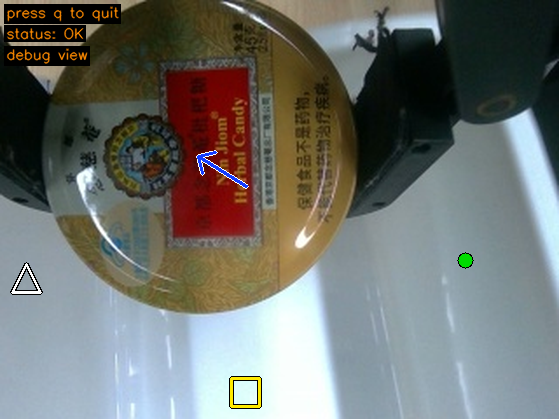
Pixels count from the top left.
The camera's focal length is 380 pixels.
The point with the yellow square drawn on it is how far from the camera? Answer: About 20.5 cm from the camera.
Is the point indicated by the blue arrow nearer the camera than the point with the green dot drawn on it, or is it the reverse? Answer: That would be the point indicated by the blue arrow.
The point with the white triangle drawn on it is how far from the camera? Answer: Depth: 22.0 cm.
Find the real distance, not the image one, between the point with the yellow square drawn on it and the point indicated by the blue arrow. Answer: Around 16.7 cm, point to point.
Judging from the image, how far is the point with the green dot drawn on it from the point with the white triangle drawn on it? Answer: Just about 25.9 cm.
